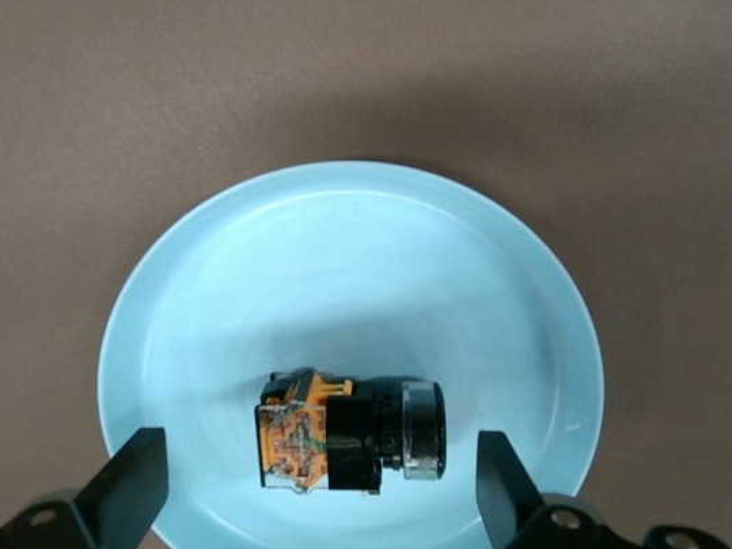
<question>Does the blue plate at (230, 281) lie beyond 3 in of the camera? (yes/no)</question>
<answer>yes</answer>
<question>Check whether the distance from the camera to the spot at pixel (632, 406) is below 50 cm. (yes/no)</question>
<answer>yes</answer>
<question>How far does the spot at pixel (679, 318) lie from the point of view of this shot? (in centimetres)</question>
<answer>20.6 cm</answer>
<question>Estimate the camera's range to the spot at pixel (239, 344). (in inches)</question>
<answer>8.1 in</answer>
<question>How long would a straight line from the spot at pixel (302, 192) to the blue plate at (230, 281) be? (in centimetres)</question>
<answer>4.4 cm</answer>
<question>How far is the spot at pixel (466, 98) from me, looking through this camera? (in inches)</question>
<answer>7.2 in</answer>
